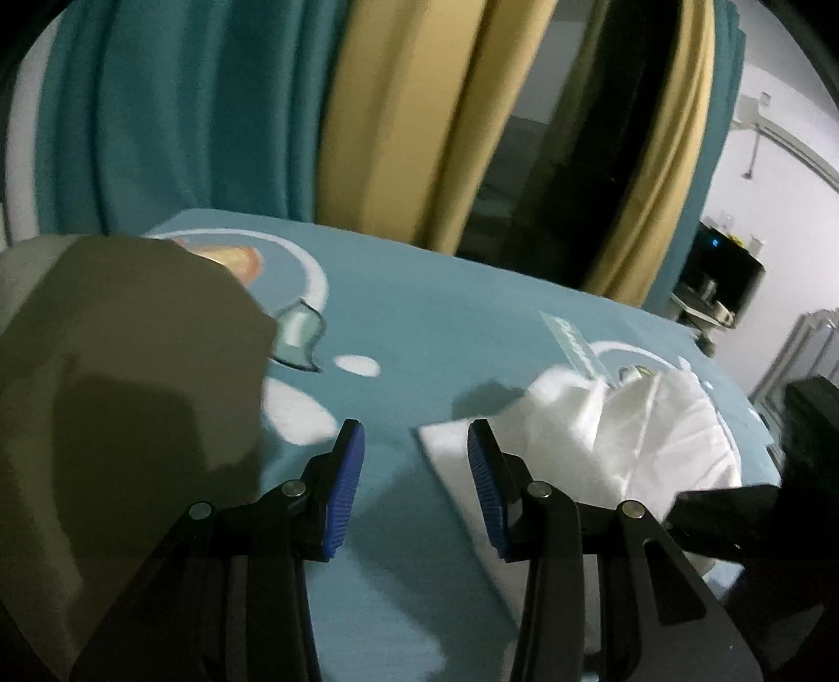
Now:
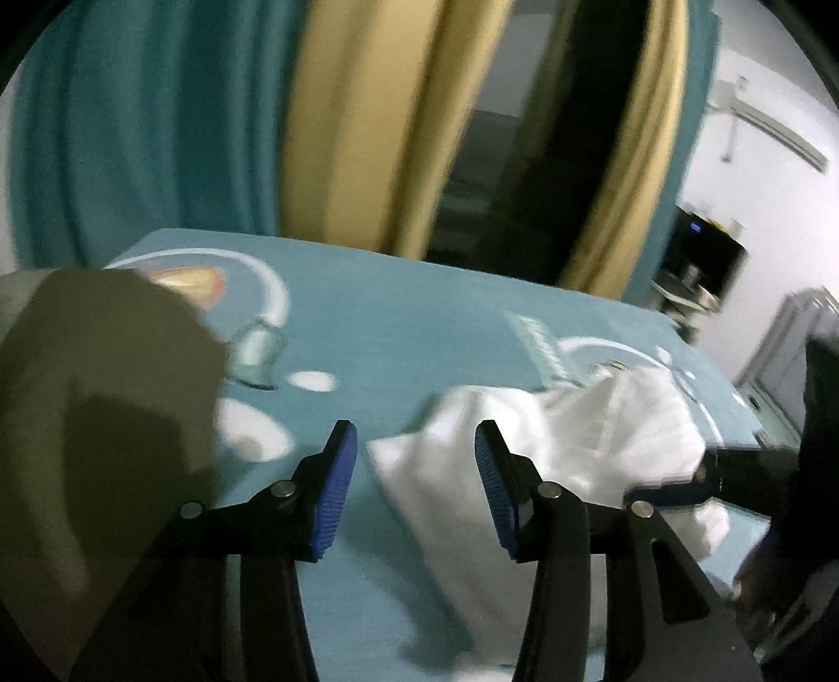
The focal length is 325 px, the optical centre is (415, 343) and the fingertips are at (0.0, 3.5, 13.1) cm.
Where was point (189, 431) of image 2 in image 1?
[229, 411]
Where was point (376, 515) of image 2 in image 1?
[418, 503]
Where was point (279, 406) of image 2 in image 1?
[322, 389]
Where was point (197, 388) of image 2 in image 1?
[241, 365]
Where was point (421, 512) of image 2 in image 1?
[469, 498]
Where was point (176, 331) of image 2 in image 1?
[218, 304]
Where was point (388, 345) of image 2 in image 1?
[429, 335]
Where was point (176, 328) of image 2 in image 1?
[219, 301]
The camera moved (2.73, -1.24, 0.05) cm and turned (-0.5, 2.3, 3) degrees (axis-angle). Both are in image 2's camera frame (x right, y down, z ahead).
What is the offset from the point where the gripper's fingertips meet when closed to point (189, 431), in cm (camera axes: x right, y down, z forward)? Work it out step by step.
In image 1: (229, 411)
Lens distortion: too large to triangulate
Depth ≈ 14.4 cm
Right of the camera ≈ -12.6 cm
Down from the camera ≈ 4.9 cm
From the fingertips = (right, down, depth) − fingertips = (-12.6, 4.9, 14.4) − (0.0, 3.5, 13.1) = (-12.6, 1.4, 1.3) cm
Between the fingers? no
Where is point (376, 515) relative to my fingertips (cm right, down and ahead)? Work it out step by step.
In image 1: (418, 503)
Lens distortion: too large to triangulate
Depth ≈ 17.6 cm
Right of the camera ≈ -2.4 cm
Down from the camera ≈ 10.4 cm
From the fingertips = (right, down, depth) − fingertips = (-2.4, 10.4, 17.6) − (0.0, 3.5, 13.1) = (-2.4, 6.9, 4.5) cm
Between the fingers? no
